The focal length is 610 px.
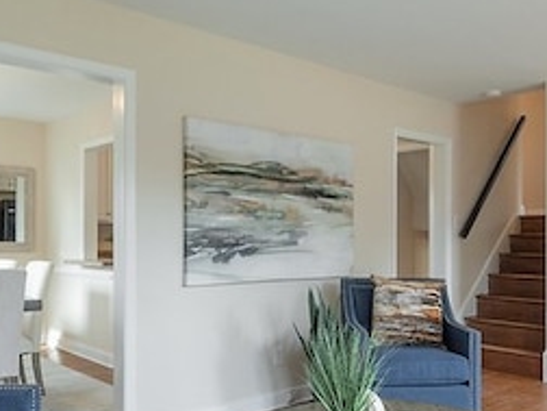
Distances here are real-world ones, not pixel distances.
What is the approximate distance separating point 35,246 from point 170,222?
3.45 metres

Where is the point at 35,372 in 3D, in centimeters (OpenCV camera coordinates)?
(-157, 111, 401)

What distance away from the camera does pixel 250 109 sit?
3.92 meters

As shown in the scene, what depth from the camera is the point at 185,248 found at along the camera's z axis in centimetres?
353

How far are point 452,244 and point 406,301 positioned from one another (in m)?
1.98

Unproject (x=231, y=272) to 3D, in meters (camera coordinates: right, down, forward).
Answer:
(-0.26, 0.42, 3.74)

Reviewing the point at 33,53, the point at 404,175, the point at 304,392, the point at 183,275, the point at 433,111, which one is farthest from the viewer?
the point at 404,175

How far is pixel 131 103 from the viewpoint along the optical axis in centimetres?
334

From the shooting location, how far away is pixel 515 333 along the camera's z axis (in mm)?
5134

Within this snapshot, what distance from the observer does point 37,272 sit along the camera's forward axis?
4.41m

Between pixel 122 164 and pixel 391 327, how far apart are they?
1.83 metres

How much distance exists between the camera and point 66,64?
122 inches

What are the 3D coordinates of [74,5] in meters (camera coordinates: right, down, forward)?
(-0.99, -0.99, 3.15)

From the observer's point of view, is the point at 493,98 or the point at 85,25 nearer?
the point at 85,25

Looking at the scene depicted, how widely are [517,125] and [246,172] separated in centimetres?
358

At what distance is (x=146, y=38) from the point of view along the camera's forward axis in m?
3.42

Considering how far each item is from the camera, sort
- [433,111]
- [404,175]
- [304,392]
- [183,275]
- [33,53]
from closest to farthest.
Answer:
[33,53] → [183,275] → [304,392] → [433,111] → [404,175]

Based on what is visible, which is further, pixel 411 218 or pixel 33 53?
pixel 411 218

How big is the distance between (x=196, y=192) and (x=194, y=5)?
3.32 ft

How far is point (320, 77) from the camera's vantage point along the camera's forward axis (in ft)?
14.3

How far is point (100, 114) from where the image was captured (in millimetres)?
5679

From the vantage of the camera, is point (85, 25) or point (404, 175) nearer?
point (85, 25)

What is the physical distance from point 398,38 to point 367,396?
2454 mm
